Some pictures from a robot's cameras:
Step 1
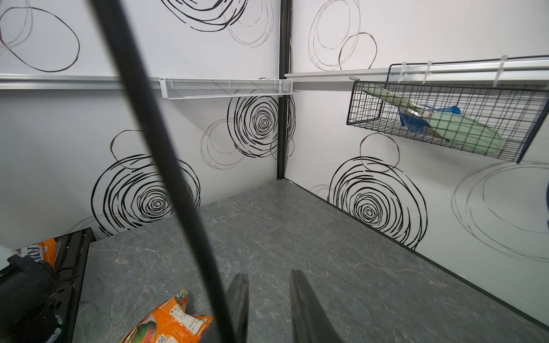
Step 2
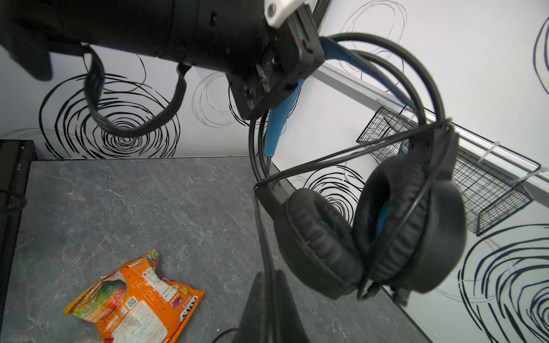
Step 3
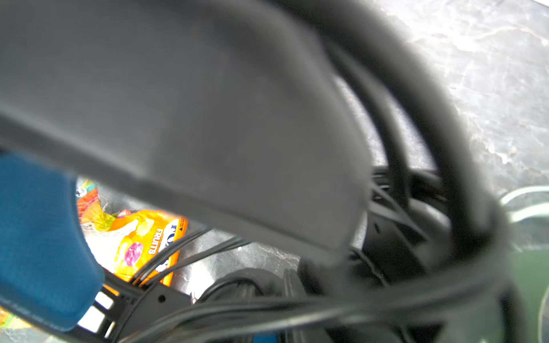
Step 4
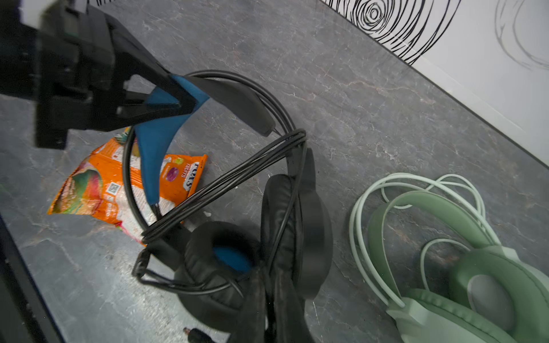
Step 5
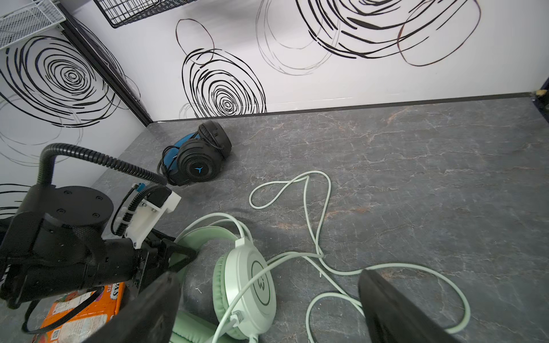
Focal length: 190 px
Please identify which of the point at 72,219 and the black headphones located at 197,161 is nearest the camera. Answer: point at 72,219
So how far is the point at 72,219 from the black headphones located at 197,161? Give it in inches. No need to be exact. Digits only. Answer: 10
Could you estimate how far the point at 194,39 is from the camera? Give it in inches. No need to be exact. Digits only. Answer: 22
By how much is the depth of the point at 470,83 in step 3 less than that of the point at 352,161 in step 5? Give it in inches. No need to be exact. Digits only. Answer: 7
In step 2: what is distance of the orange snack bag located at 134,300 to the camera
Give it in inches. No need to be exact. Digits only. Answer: 11
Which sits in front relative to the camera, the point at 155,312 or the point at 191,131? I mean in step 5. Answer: point at 155,312
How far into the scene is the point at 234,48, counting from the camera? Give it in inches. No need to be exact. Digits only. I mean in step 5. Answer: 21
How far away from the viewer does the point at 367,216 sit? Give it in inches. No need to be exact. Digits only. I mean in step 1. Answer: 26
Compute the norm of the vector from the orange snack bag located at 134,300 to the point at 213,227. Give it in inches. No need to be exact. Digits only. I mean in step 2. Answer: 9
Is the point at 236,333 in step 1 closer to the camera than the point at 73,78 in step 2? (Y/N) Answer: Y.
